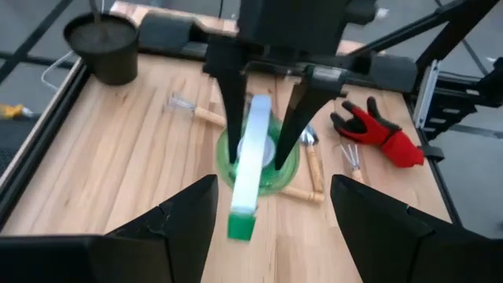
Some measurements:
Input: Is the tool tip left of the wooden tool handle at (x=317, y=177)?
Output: Yes.
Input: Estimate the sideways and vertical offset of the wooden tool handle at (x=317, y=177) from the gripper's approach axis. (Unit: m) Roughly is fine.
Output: Right: 0.10 metres, down: 0.16 metres.
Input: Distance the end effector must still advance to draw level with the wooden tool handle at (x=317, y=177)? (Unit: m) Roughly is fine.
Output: About 0.32 metres.
